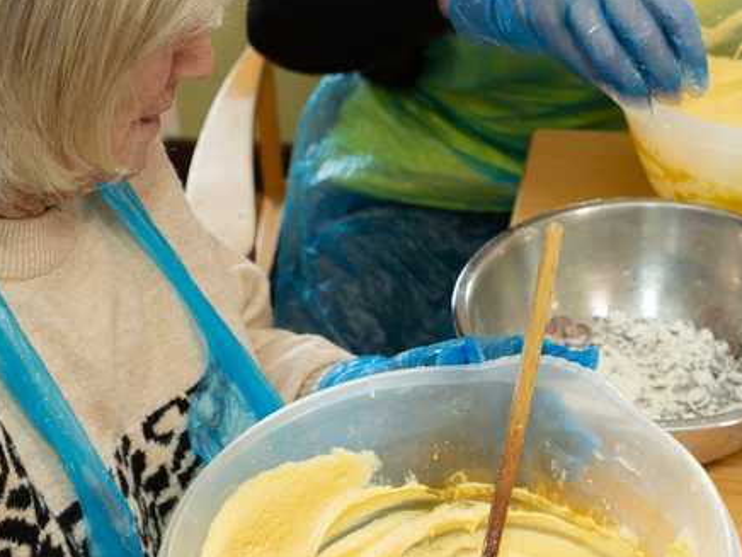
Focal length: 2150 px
<question>In terms of depth, which comes first from the camera: the metal mixing bowl at (676,285) or the blue disposable glove at (448,356)?</question>
<answer>blue disposable glove</answer>
